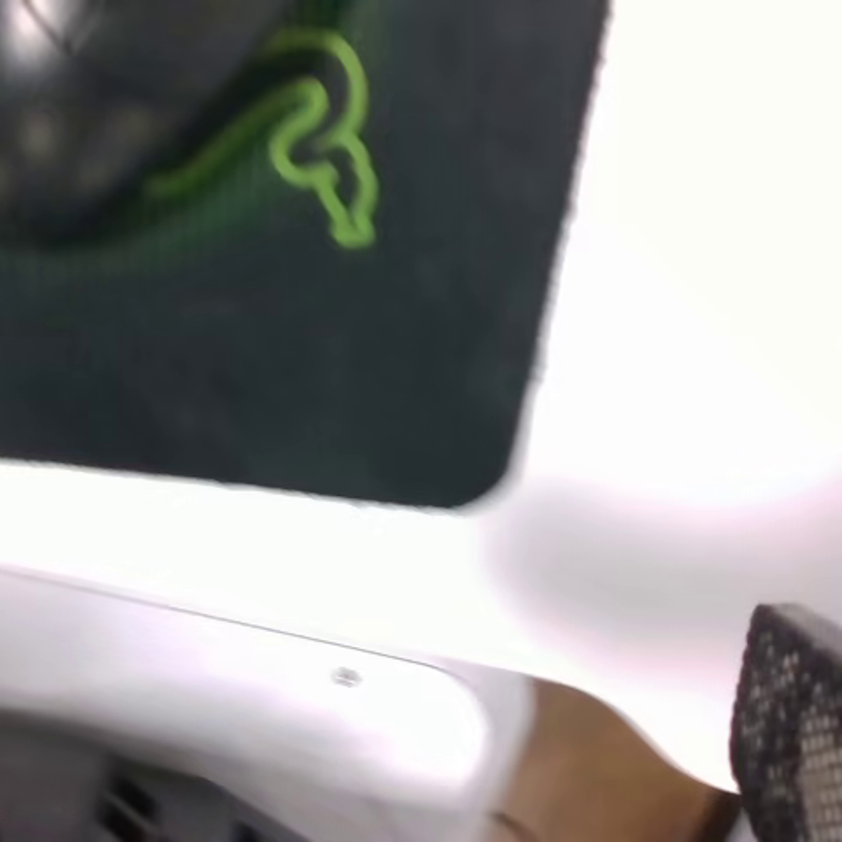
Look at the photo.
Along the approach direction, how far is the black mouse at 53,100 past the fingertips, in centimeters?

roughly 12.8 centimeters

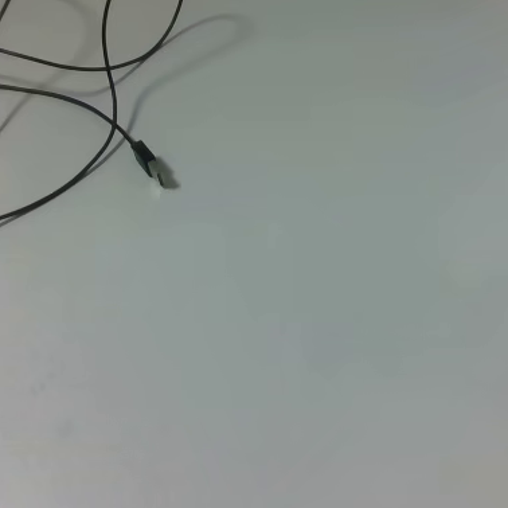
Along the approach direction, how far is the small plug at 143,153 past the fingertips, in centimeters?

roughly 36.6 centimeters

